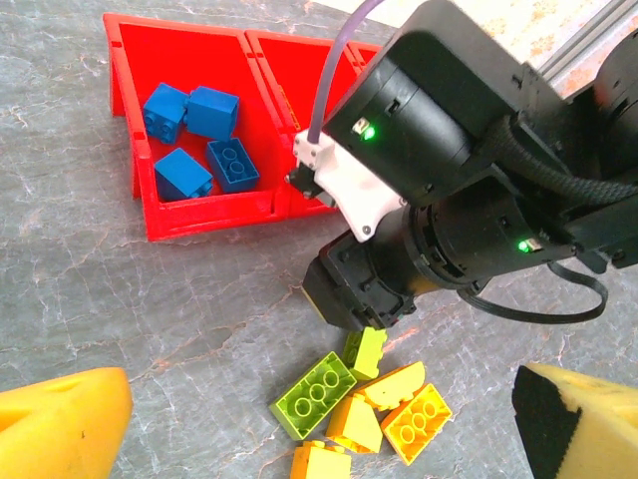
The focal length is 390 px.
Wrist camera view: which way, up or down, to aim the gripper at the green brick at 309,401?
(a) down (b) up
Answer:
(a)
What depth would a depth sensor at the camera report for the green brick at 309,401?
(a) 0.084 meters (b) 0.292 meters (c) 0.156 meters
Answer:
(b)
